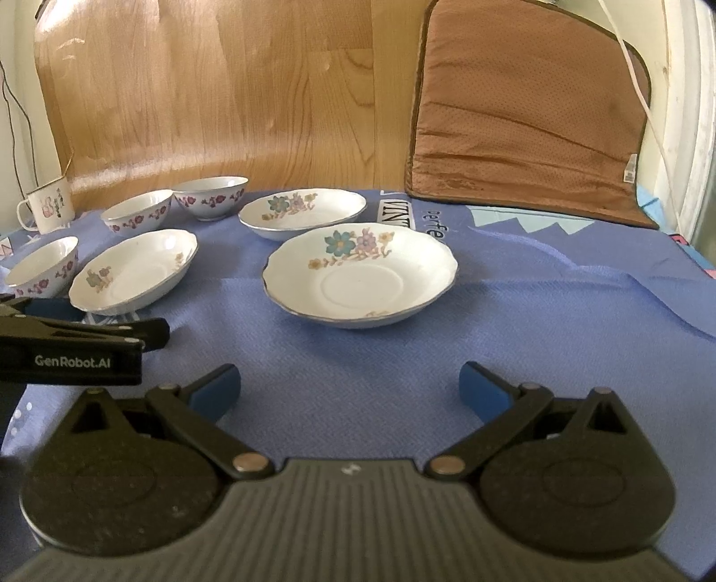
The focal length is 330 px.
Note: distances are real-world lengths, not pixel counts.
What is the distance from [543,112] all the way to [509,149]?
0.08 m

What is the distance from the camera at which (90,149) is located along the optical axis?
47.1 cm

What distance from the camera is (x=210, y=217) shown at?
0.34 metres

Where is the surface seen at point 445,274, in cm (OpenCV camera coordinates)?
(5.7, -0.8, 18.8)

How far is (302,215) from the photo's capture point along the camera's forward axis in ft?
1.08

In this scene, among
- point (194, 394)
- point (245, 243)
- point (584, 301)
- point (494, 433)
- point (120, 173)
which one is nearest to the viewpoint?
point (494, 433)

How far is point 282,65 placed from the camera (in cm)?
38.2

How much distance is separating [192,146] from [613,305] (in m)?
0.57

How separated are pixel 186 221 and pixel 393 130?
0.967ft

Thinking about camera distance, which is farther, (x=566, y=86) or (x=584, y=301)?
(x=566, y=86)

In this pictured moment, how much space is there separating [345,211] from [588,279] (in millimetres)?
222

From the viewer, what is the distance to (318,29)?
34.7 centimetres

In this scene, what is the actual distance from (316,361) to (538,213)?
0.992ft

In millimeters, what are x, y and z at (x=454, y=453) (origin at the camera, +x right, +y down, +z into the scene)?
(22, 34, 60)

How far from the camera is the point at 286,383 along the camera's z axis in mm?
151

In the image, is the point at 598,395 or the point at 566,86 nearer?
the point at 598,395

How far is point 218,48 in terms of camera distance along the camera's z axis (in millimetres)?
368

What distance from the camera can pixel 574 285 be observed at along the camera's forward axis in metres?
0.19

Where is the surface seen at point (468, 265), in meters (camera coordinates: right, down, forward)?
(0.086, -0.016, 0.227)

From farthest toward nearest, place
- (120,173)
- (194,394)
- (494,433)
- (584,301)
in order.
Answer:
(120,173) → (584,301) → (194,394) → (494,433)

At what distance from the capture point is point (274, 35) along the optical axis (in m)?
0.35

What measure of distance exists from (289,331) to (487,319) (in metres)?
0.11

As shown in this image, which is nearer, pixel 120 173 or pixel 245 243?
pixel 245 243
